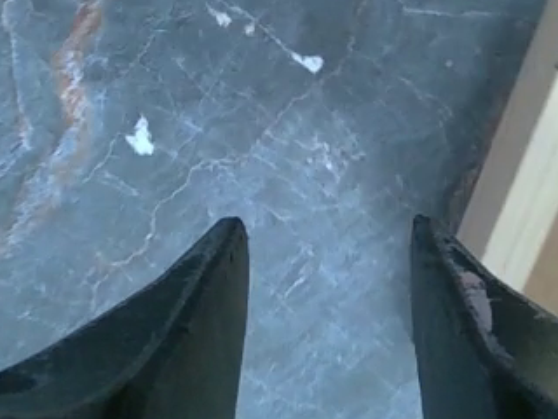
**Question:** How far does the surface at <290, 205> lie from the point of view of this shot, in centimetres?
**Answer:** 20.9 centimetres

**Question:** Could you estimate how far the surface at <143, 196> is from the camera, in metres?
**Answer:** 0.206 metres

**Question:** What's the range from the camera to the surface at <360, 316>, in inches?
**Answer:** 9.0 inches

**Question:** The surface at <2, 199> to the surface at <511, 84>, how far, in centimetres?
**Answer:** 13.8 centimetres

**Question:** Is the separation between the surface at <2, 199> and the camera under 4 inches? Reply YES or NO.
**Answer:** NO

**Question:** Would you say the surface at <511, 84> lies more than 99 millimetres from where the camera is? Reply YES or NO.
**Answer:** YES

